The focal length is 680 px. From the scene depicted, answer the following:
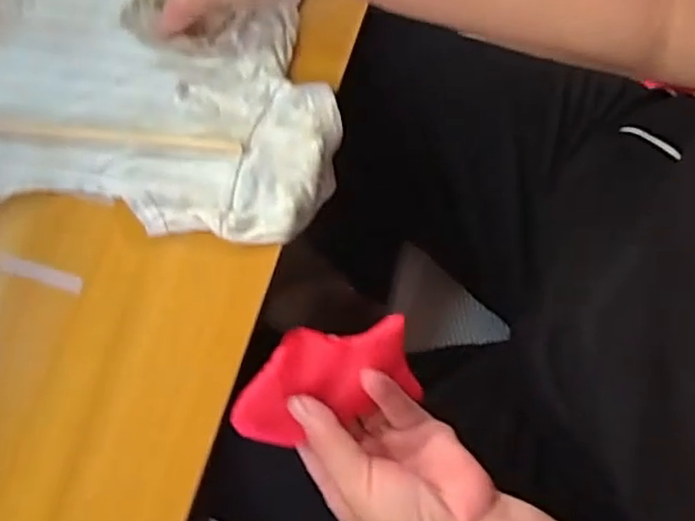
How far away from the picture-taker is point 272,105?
45.3 centimetres

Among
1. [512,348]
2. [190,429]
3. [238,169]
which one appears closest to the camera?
[190,429]

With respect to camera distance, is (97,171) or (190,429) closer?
(190,429)

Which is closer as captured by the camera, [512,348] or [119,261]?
[119,261]

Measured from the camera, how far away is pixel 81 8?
480 millimetres

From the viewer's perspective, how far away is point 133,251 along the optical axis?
43.1 cm

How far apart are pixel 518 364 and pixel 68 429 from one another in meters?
0.302

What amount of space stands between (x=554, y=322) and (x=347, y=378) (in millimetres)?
161

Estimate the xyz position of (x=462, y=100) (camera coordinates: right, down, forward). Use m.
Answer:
(0.081, -0.113, 0.485)

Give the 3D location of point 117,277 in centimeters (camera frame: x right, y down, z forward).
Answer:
(-14.6, 1.1, 42.9)

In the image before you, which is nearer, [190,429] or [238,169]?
[190,429]

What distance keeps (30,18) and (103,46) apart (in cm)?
5.8

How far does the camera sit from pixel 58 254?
43.4 cm

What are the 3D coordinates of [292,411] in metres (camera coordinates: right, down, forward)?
(-0.030, 0.082, 0.368)

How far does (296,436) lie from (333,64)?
0.250m

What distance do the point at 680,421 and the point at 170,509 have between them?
0.884ft

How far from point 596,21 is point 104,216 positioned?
12.38 inches

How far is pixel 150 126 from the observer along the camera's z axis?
1.490ft

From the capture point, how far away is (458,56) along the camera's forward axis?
46.9cm

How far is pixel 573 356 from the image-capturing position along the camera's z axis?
40.9 centimetres

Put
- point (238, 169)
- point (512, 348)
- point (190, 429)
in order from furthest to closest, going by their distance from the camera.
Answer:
1. point (512, 348)
2. point (238, 169)
3. point (190, 429)

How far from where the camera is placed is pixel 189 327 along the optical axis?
0.419m

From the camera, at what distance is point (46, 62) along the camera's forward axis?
469 mm
